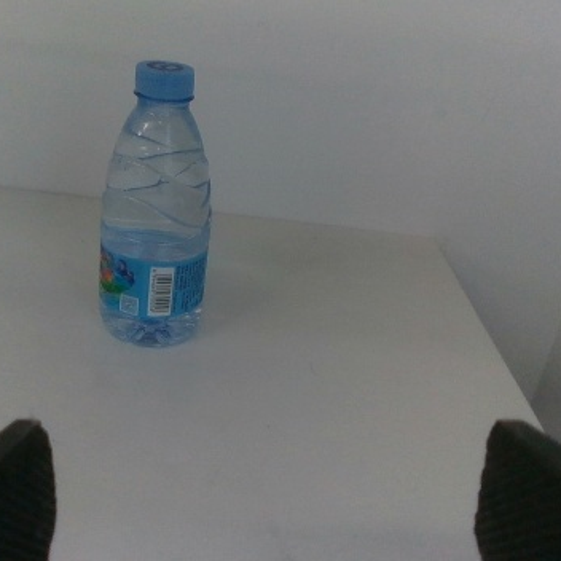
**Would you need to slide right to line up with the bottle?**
no

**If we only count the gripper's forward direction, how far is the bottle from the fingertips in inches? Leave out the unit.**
11.9

